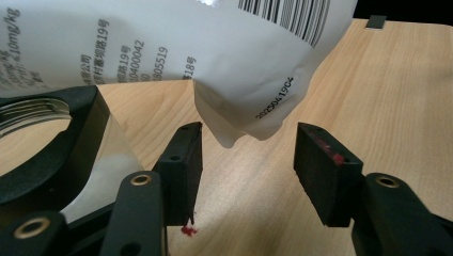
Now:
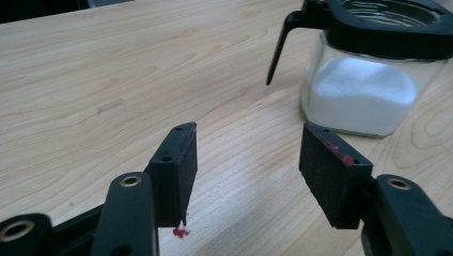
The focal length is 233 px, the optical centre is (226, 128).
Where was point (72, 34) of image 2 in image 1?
out of view
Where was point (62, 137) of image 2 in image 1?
out of view
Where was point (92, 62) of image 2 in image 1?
out of view
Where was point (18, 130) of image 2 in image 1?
out of view
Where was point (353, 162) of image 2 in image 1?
on the gripper
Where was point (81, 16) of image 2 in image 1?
out of view
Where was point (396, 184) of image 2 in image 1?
on the gripper
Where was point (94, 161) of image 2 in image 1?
out of view
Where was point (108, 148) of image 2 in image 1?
out of view
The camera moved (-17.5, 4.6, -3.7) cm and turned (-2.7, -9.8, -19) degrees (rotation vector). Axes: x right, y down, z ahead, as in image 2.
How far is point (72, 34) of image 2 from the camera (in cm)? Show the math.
Match in image 1: out of view, so can't triangulate
Depth by eye ≈ 30.7 cm
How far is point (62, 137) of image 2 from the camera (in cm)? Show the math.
Match in image 1: out of view, so can't triangulate
Depth by eye ≈ 17.7 cm
